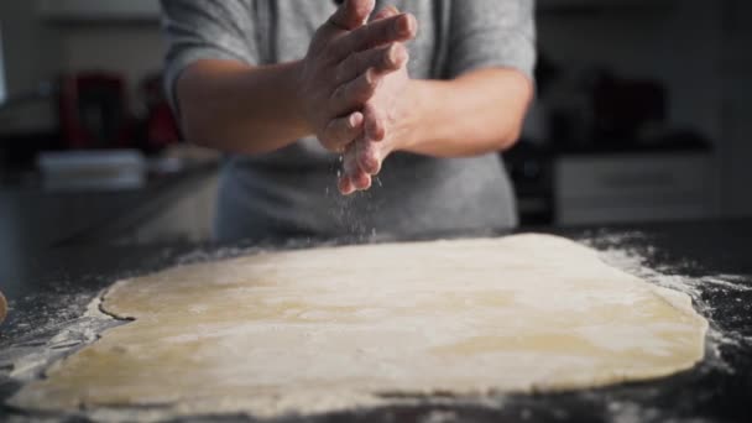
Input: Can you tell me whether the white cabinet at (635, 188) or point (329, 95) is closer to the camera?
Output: Point (329, 95) sits closer.
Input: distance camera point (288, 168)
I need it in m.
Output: Somewhere near 2.153 m.
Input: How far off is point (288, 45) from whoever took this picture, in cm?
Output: Close to 212.8 cm.
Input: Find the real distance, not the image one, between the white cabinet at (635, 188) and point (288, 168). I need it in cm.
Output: They're about 222.9 cm apart.
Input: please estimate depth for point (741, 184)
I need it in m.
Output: Roughly 3.970 m.
